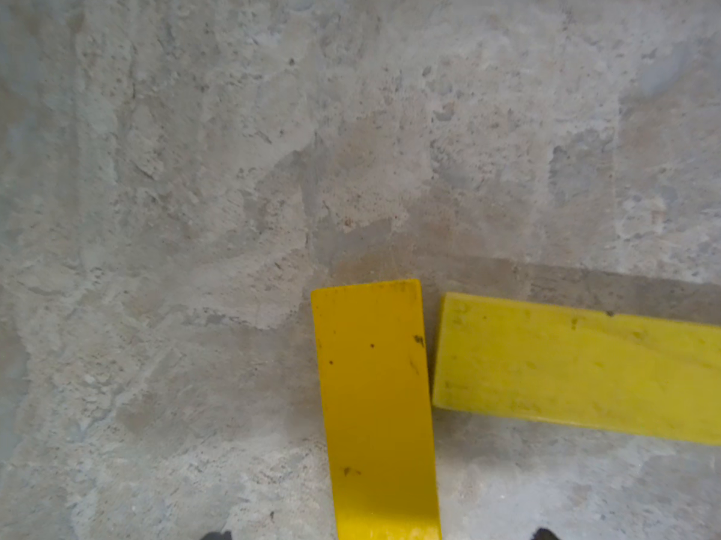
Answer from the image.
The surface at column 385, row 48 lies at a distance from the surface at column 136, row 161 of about 7.8 cm.
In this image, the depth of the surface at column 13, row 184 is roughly 12.8 cm.
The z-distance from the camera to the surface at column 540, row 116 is 11.4 cm.
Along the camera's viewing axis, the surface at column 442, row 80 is 11.7 cm out.
